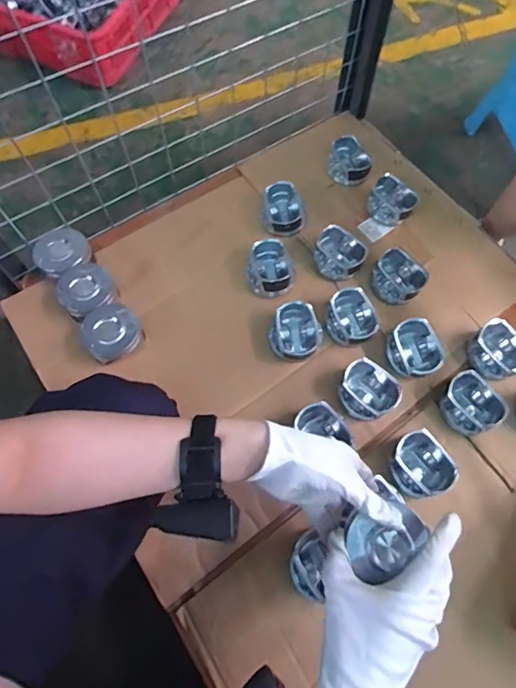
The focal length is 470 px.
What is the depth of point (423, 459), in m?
0.573
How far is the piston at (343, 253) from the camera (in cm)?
73.6
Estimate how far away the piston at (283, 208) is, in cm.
77.1
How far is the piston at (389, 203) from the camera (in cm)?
78.1
